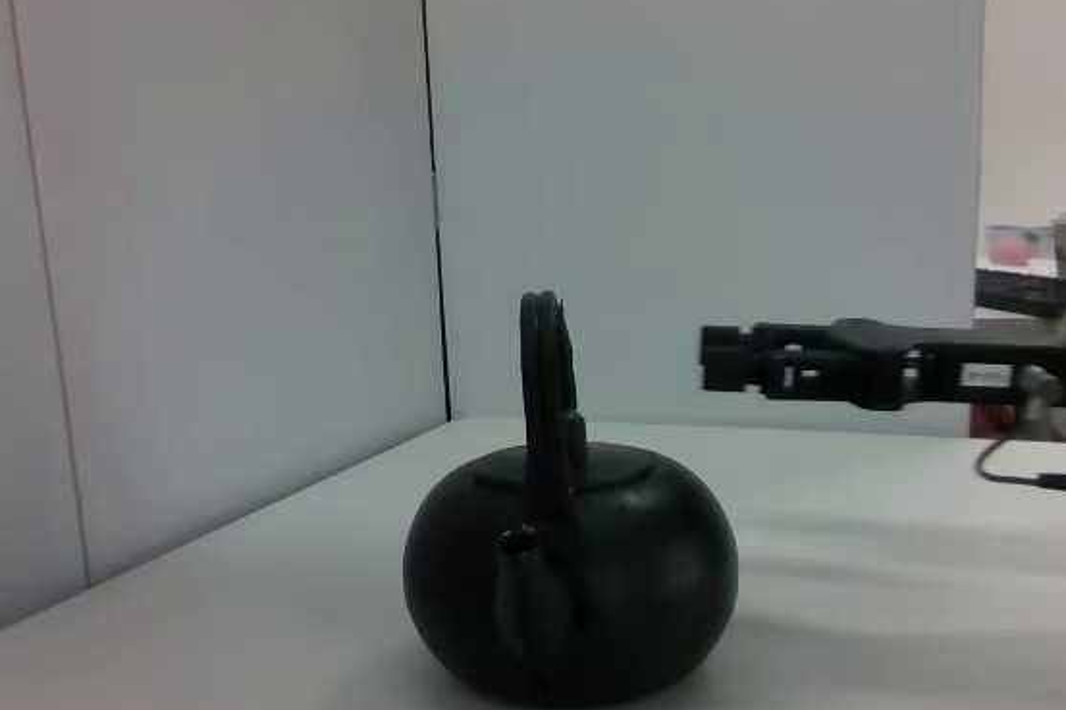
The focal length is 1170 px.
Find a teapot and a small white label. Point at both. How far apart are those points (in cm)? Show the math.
Teapot: at (573, 562), depth ≈ 42.1 cm
Small white label: at (976, 375), depth ≈ 46.5 cm
Gap in the image plane ≈ 17.6 cm
Depth gap = 46.5 - 42.1 = 4.4 cm
Straight-line distance = sqrt(gap in the image plane^2 + depth gap^2) = sqrt(17.6^2 + 4.4^2) = 18.1 cm
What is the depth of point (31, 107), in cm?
60.9
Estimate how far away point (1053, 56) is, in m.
2.237
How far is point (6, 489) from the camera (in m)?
0.606
